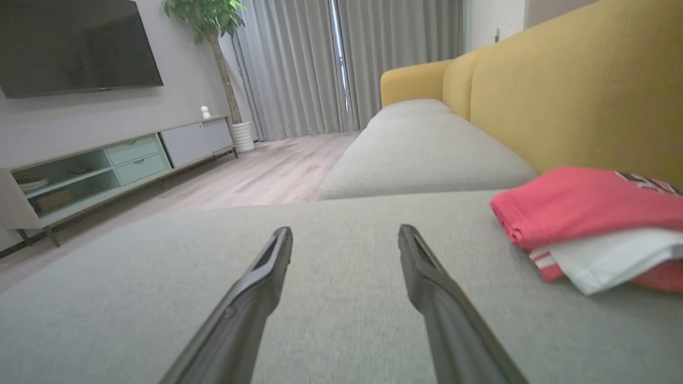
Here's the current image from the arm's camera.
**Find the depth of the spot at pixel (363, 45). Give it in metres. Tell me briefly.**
3.24 m, roughly.

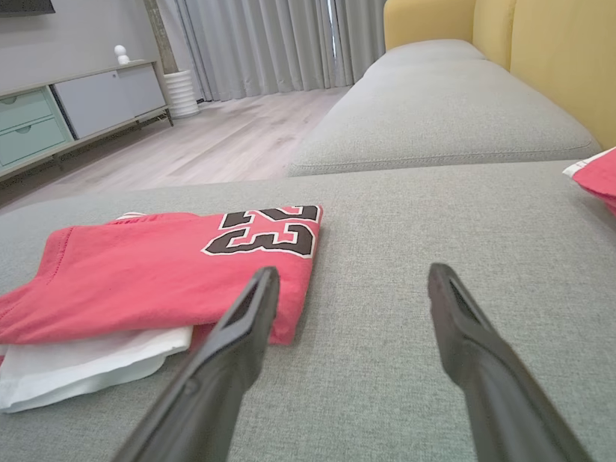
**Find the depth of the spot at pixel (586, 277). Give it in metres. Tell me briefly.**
0.21 m, roughly.

